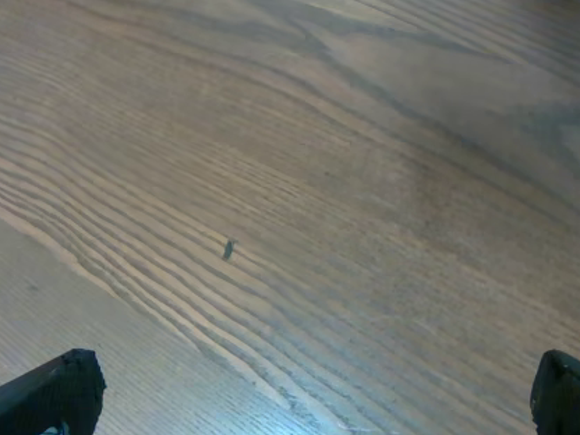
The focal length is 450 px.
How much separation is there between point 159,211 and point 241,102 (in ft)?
0.358

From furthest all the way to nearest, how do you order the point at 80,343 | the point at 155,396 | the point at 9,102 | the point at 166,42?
1. the point at 9,102
2. the point at 166,42
3. the point at 80,343
4. the point at 155,396

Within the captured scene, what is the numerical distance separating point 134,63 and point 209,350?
25.5 cm

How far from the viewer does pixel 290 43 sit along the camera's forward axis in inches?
14.57

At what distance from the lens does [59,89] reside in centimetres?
41.5

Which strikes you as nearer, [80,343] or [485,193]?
[485,193]

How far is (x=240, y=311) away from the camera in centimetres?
33.0

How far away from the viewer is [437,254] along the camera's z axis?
1.005 ft

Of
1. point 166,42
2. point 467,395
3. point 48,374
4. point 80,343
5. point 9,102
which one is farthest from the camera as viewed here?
point 9,102

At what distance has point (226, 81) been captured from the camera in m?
0.376

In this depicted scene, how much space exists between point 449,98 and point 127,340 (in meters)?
0.301

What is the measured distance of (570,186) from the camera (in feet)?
0.969

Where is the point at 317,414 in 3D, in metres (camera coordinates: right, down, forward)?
(0.018, 0.132, 0.302)

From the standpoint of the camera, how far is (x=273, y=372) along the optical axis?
0.314 m

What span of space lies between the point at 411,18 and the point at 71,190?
0.312m

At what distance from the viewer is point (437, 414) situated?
284 mm

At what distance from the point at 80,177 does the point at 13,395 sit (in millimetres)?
348

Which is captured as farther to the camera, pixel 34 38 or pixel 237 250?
pixel 34 38

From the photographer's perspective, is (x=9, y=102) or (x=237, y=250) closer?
(x=237, y=250)

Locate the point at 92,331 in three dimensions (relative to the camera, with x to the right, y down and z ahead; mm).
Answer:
(-151, 87, 354)

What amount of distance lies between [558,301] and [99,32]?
0.435 m

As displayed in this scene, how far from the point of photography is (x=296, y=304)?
1.055 feet

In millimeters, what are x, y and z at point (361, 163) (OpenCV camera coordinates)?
(53, -40, 333)
